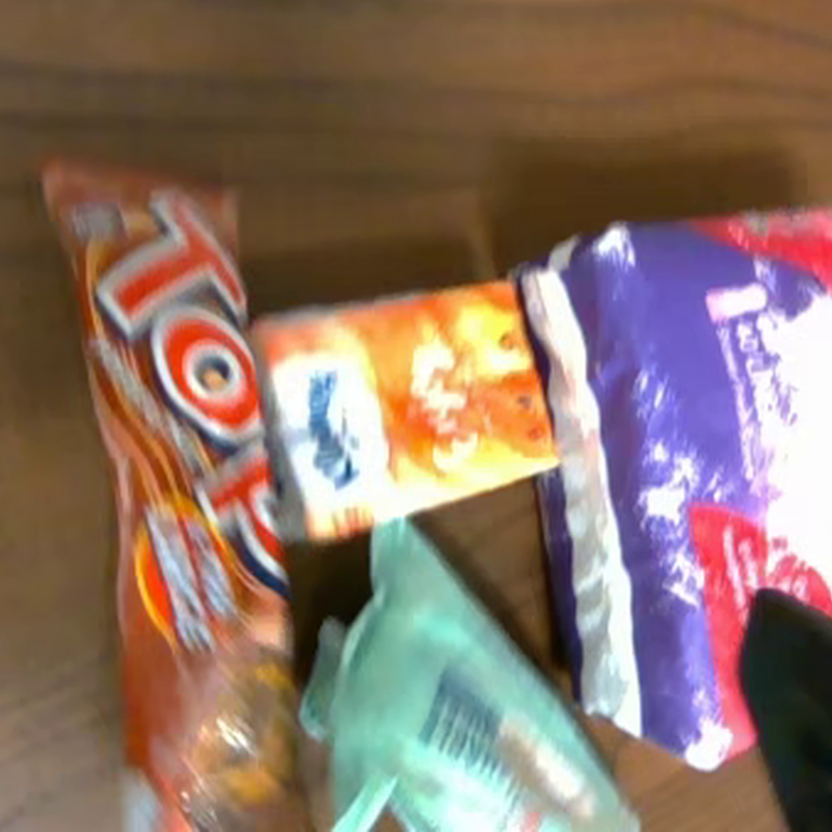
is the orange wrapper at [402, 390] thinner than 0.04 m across no
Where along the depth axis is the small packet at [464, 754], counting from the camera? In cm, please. around 18 cm
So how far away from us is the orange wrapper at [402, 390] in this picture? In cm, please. around 19 cm
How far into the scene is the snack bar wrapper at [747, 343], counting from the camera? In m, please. around 0.19 m
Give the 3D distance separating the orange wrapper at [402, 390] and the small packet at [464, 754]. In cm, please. around 8 cm
